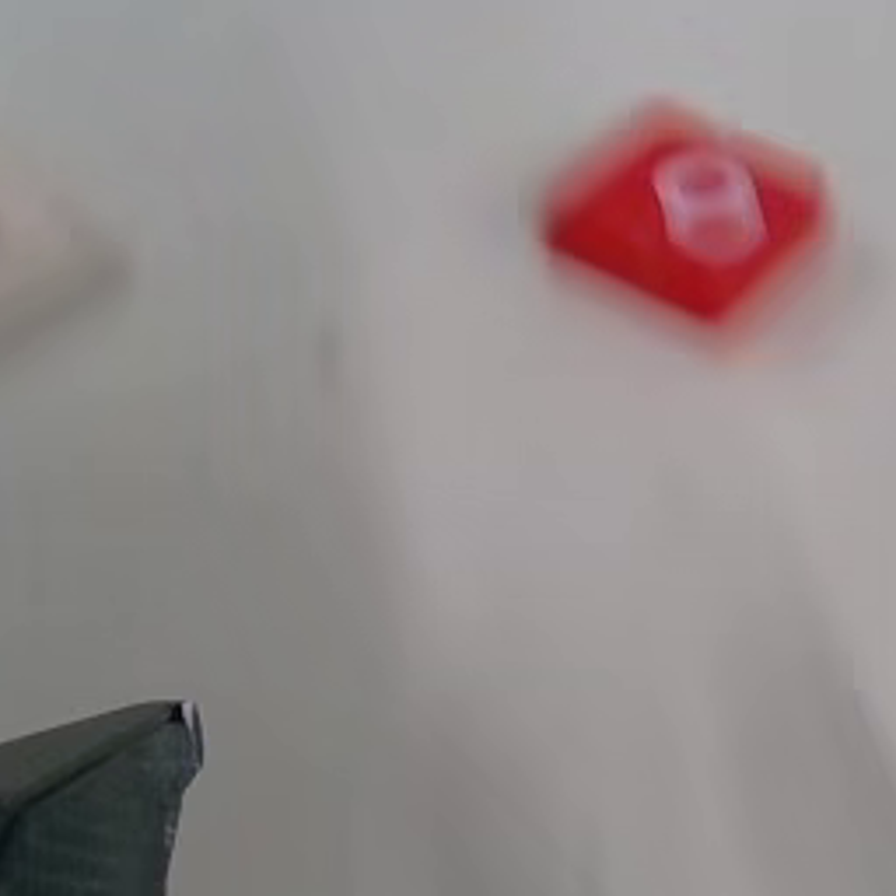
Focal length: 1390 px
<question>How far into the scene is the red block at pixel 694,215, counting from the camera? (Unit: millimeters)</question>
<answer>Somewhere near 201 mm.</answer>
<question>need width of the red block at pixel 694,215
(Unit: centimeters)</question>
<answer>I'd put it at 4 cm.</answer>
